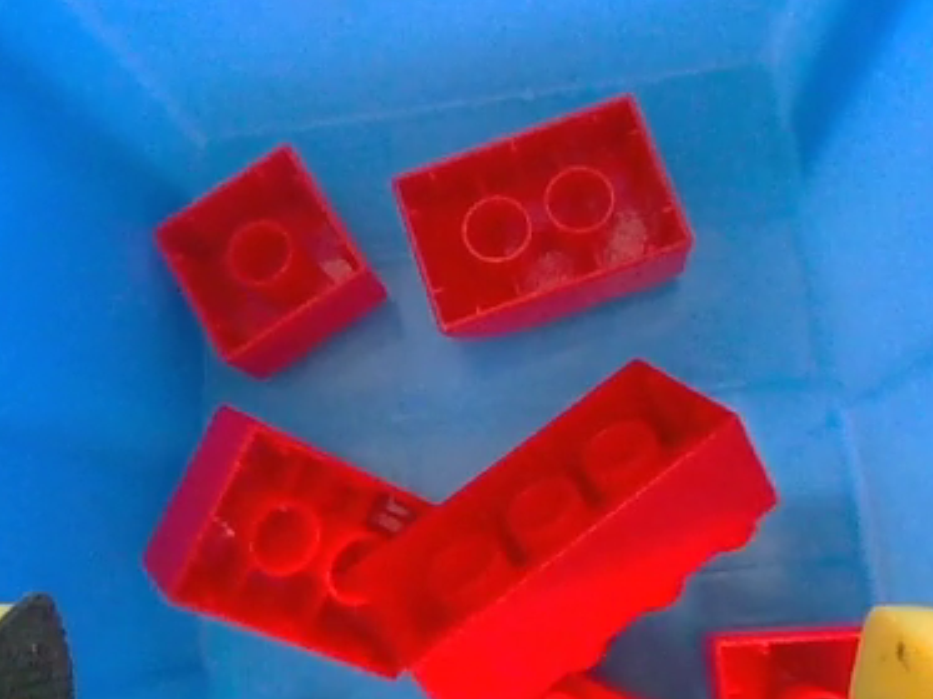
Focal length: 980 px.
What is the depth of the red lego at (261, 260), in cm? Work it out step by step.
Real size ~ 3.5 cm
Edge pixels: (214, 188), (315, 343)
Apparent size = sqrt((315 - 214)**2 + (343 - 188)**2) = 185 px
Distance = focal length * real size / apparent size = 980 * 3.5 / 185 = 18.5 cm
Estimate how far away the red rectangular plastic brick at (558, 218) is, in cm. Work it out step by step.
Real size ~ 4.7 cm
Edge pixels: (419, 269), (668, 179)
Apparent size = sqrt((668 - 419)**2 + (269 - 179)**2) = 265 px
Distance = focal length * real size / apparent size = 980 * 4.7 / 265 = 17.4 cm
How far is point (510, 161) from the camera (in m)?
0.18
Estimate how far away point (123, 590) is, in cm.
16.2
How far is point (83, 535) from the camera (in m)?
0.15
